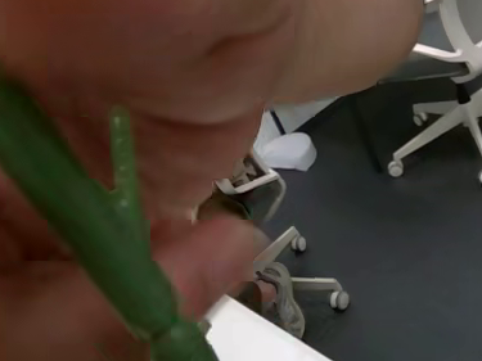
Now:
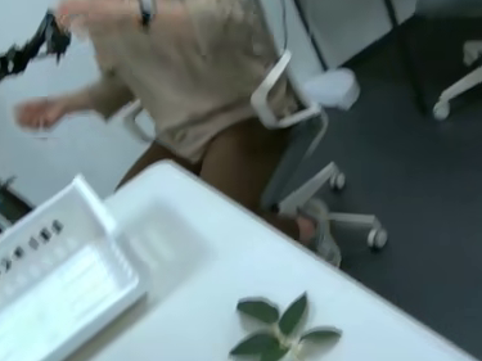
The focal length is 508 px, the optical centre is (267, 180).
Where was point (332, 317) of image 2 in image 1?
out of view
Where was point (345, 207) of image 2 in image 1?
[306, 270]
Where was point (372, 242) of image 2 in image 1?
[334, 303]
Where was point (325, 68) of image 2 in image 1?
[283, 132]
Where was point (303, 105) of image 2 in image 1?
[262, 171]
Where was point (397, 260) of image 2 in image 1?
[361, 320]
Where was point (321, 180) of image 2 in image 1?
[282, 244]
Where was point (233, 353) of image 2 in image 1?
out of view
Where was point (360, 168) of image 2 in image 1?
[320, 229]
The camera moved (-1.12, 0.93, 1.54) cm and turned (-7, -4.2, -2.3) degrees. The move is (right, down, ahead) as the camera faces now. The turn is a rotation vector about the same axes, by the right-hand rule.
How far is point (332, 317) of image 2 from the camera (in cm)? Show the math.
In image 1: out of view, so can't triangulate
Estimated depth ≈ 55.1 cm
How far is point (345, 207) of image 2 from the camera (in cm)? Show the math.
In image 1: (306, 270)
Lens distortion: small
With the camera's turn undone = (306, 270) rotated by (7, 4.2, 2.3) degrees = (341, 210)
Disparity in x = 341 - 345 = -4 px, too small to triangulate
Estimated depth ≈ 191.6 cm
